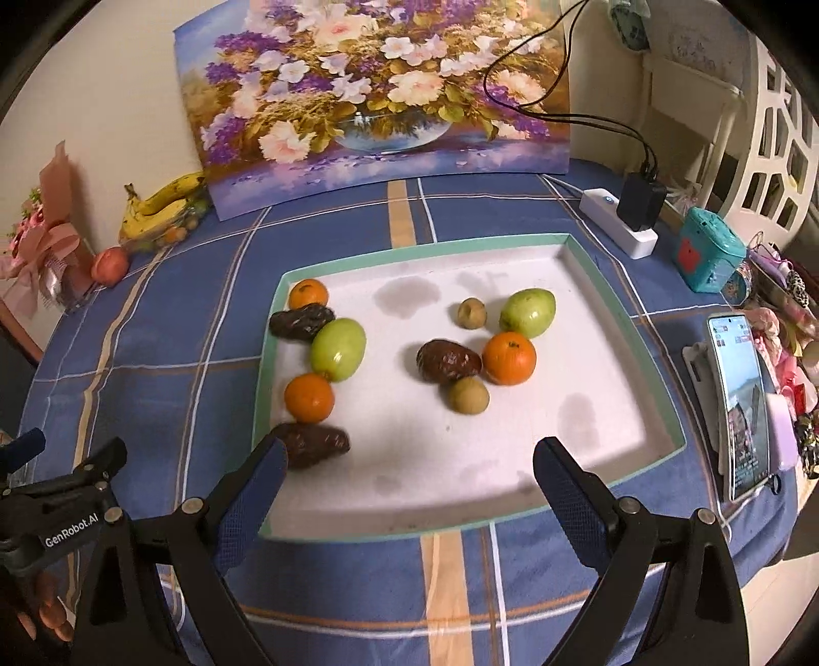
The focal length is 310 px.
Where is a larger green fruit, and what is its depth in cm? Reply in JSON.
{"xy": [337, 352], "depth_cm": 21.4}
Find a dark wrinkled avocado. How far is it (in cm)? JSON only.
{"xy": [442, 361], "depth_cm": 20.8}
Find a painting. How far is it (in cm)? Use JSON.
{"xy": [305, 98], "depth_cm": 31.7}
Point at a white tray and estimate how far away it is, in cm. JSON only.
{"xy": [422, 465], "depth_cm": 19.6}
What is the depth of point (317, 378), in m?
0.211
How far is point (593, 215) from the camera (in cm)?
33.1
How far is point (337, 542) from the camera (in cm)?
17.1
